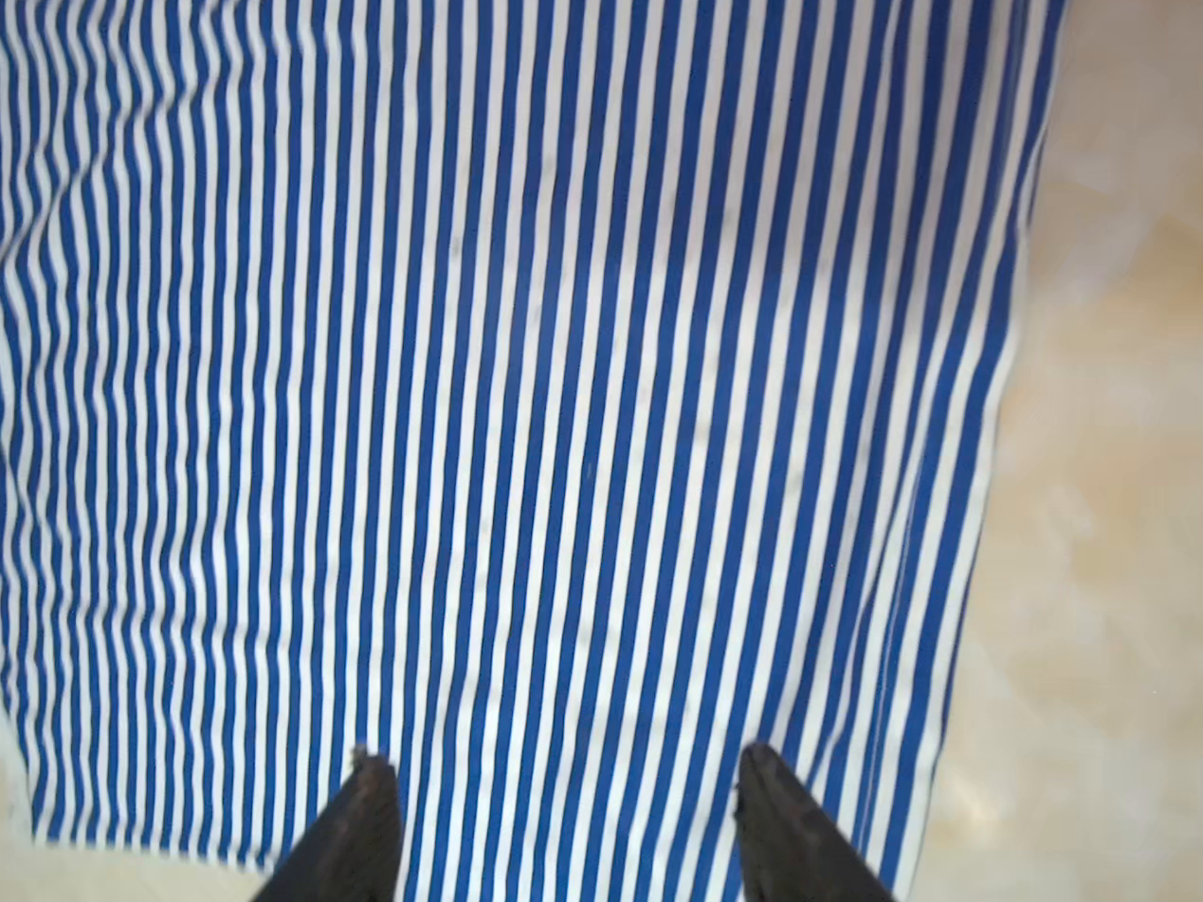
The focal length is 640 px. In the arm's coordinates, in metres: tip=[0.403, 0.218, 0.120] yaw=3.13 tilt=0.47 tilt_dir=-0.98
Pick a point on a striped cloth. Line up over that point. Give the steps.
Striped cloth: at (386, 319)
Spot straight below the gripper: (655, 564)
Error right in the image: about -0.090 m
Error up in the image: about 0.072 m
Image right, in the arm's axes = (cos(yaw), sin(yaw)) = (cos(3.13), sin(3.13)) = (-1.000, 0.012)
Image up, in the arm's axes = (-sin(yaw), cos(yaw)) = (-0.012, -1.000)
Move = error right * image right + error up * image up = -0.090 * (-1.000, 0.012) + 0.072 * (-0.012, -1.000) = (0.089, -0.073) m
New position = tip + move = (0.403, 0.218) + (0.089, -0.073) = (0.492, 0.145) m
Distance to move = sqrt(0.089^2 + (-0.073)^2) = 0.115 m
Lined up to begin with (within 0.02 m)? 0.115 >= 0.02, so no
